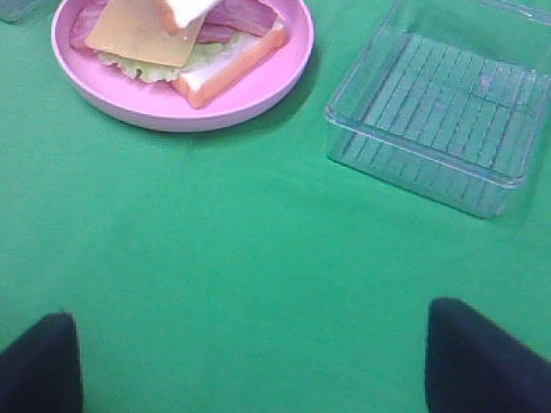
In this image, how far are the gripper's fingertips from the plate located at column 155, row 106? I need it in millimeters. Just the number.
381
